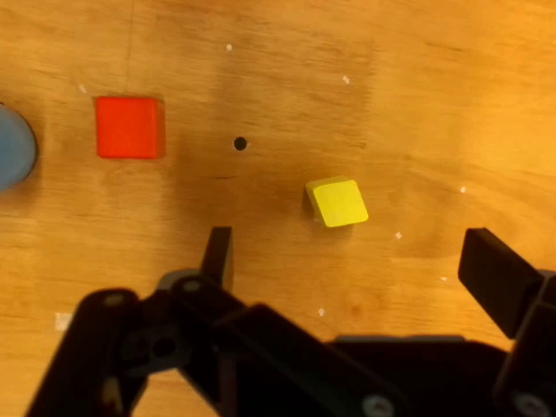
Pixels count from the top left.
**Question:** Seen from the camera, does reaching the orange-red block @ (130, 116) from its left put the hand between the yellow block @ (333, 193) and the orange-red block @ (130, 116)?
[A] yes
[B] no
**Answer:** B

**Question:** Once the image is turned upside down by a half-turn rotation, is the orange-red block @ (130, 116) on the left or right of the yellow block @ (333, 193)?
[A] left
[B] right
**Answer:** B

